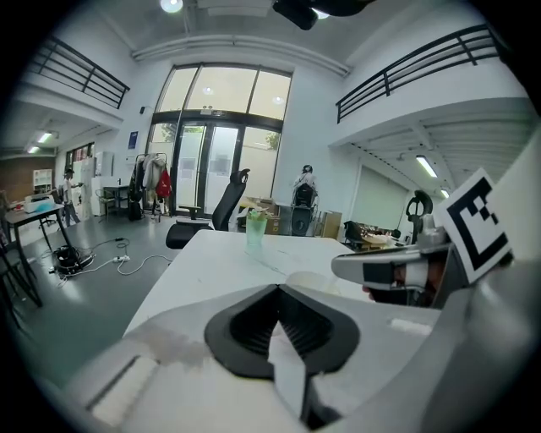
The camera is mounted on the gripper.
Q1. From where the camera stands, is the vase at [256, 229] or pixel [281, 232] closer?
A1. The vase at [256, 229], I think.

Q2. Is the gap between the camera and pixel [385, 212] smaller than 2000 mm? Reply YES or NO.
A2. NO

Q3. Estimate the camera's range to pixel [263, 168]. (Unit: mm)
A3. The depth is 2757 mm.

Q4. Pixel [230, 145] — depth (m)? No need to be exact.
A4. Estimated at 2.50 m.

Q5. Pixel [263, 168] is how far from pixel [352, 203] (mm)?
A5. I get 2428 mm.

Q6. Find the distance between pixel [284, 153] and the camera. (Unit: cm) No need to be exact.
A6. Somewhere near 249 cm.

